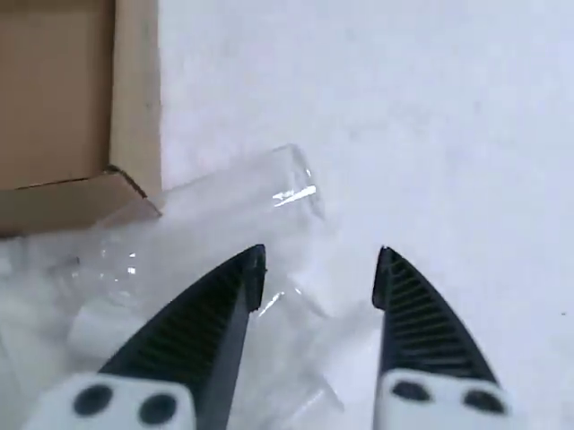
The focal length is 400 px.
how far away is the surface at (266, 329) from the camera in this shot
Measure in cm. Around 18.5 centimetres.
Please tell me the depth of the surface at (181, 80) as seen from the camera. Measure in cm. Around 23.8 centimetres.
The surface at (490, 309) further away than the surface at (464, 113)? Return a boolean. False
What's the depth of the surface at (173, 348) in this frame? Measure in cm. Around 9.1 centimetres.
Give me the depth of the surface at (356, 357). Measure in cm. Around 18.1 centimetres.
